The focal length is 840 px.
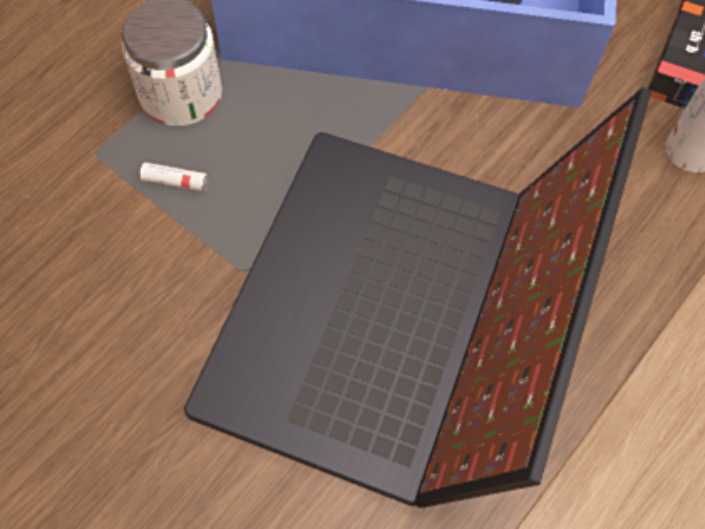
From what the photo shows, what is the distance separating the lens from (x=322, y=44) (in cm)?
86.0

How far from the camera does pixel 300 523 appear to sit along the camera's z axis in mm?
687

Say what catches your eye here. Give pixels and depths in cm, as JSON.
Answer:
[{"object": "battery", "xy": [174, 178], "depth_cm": 81.7}, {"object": "laptop", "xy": [417, 317], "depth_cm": 76.0}, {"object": "box", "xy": [697, 24], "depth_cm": 88.7}, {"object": "jar", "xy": [171, 61], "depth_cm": 77.9}]

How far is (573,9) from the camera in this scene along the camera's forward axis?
0.94 metres

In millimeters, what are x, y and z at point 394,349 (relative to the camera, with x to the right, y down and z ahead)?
(37, 75, 745)

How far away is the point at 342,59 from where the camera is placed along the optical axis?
34.45 inches

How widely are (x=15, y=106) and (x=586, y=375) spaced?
0.63m

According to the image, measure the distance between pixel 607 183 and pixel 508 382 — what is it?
0.16m

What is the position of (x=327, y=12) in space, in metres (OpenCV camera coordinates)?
(-0.025, -0.243, 0.819)

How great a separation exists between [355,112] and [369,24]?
9.3 cm

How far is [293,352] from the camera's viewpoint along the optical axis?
0.74 metres

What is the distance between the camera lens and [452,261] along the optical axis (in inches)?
30.89

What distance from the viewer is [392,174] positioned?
82.8 cm

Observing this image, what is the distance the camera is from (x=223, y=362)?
0.74 m
